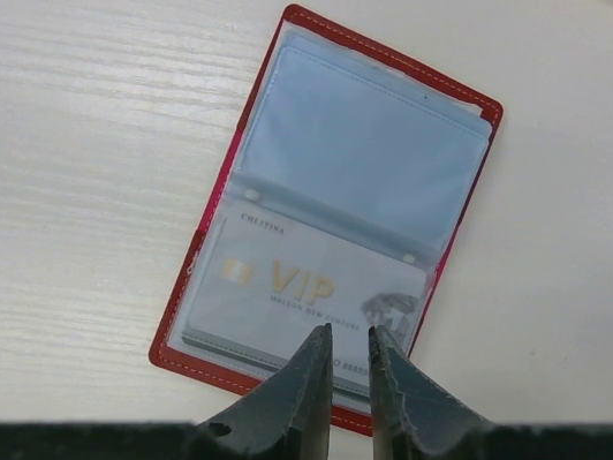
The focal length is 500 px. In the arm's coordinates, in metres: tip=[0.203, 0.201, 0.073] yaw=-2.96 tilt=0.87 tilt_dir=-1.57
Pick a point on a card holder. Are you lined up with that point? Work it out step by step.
Card holder: pixel (364, 150)
Spot straight below the gripper: (322, 314)
Offset right in the picture ≈ 0.017 m
Offset up in the picture ≈ 0.067 m
Picture right, in the arm's axes = (cos(yaw), sin(yaw)) = (cos(-2.96), sin(-2.96)) = (-0.984, -0.181)
Picture up, in the arm's axes = (-sin(yaw), cos(yaw)) = (0.181, -0.984)
Move = offset right × picture right + offset up × picture up = 0.017 × (-0.984, -0.181) + 0.067 × (0.181, -0.984) = (-0.005, -0.069) m
Goal = tip + move = (0.203, 0.201) + (-0.005, -0.069) = (0.198, 0.132) m
Distance to move = √((-0.005)² + (-0.069)²) = 0.069 m
Lined up (within 0.02 m)? 0.069 ≥ 0.02, so no
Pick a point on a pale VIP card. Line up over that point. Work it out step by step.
Pale VIP card: pixel (295, 283)
Spot straight below the gripper: (322, 314)
Offset right in the picture ≈ -0.012 m
Offset up in the picture ≈ 0.013 m
Picture right, in the arm's axes = (cos(yaw), sin(yaw)) = (cos(-2.96), sin(-2.96)) = (-0.984, -0.181)
Picture up, in the arm's axes = (-sin(yaw), cos(yaw)) = (0.181, -0.984)
Move = offset right × picture right + offset up × picture up = -0.012 × (-0.984, -0.181) + 0.013 × (0.181, -0.984) = (0.014, -0.011) m
Goal = tip + move = (0.203, 0.201) + (0.014, -0.011) = (0.217, 0.190) m
Distance to move = √(0.014² + (-0.011)²) = 0.018 m
Already lined up (within 0.02 m)? 0.018 < 0.02, so yes
